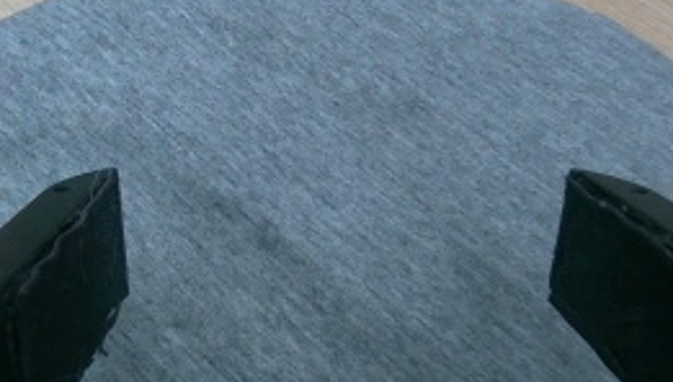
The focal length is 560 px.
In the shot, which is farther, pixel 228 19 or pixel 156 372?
pixel 228 19

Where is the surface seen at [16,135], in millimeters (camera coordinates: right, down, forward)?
(-69, -12, 115)

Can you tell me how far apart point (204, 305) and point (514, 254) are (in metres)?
0.065

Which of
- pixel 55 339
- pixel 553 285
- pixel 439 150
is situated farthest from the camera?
pixel 439 150

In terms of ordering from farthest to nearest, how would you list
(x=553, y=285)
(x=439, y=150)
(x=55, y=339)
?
1. (x=439, y=150)
2. (x=553, y=285)
3. (x=55, y=339)

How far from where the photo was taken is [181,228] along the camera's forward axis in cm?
11.5

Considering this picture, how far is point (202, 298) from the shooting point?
0.110 meters

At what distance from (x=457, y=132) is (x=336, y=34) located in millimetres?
37

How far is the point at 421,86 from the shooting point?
5.27 inches

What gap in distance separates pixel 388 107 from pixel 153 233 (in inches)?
2.35

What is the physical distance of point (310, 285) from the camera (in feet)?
0.375

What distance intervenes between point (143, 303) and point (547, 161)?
0.305 feet

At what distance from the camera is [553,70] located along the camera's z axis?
0.454 feet

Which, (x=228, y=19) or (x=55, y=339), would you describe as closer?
(x=55, y=339)

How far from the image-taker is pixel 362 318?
11.3 cm

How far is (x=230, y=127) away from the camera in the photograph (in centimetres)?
12.3

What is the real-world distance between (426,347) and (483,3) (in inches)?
3.39

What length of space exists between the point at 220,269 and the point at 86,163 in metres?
0.037

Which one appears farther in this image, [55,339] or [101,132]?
[101,132]

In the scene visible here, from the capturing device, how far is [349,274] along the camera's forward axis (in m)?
0.116

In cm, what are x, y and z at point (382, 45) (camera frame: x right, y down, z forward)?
(1.1, -3.6, 13.6)

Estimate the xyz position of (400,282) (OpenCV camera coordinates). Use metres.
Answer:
(0.013, 0.018, 0.117)

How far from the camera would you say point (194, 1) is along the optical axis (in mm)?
132
